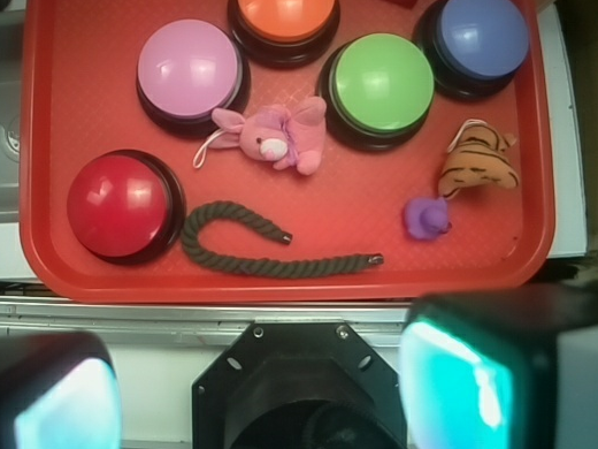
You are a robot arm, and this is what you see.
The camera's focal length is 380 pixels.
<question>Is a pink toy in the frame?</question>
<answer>Yes.</answer>
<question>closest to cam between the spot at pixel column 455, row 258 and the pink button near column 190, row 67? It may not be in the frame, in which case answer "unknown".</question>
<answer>The pink button near column 190, row 67, I think.</answer>
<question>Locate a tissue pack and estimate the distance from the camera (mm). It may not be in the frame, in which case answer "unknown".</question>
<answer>unknown</answer>
